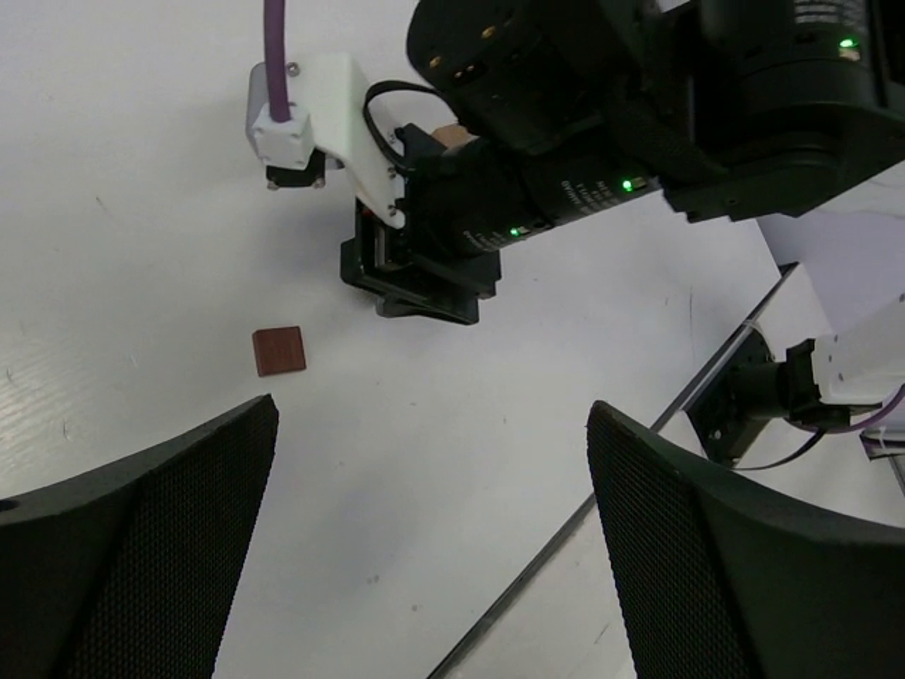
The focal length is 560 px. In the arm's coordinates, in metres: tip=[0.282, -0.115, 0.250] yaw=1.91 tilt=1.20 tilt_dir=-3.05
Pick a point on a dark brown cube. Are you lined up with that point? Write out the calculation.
Dark brown cube: at (277, 345)
Going straight down, the gripper lands at: (241, 448)
Gap right in the image: about 0.014 m
Gap up in the image: about 0.066 m
Image right, in the arm's axes = (cos(yaw), sin(yaw)) = (cos(1.91), sin(1.91)) = (-0.333, 0.943)
Image up, in the arm's axes = (-sin(yaw), cos(yaw)) = (-0.943, -0.333)
Move = gap right * image right + gap up * image up = 0.014 * (-0.333, 0.943) + 0.066 * (-0.943, -0.333) = (-0.067, -0.009) m
New position = tip + move = (0.282, -0.115) + (-0.067, -0.009) = (0.215, -0.124) m
Length of the move = sqrt((-0.067)^2 + (-0.009)^2) = 0.068 m
Lined up (within 0.02 m)? 0.068 >= 0.02, so no
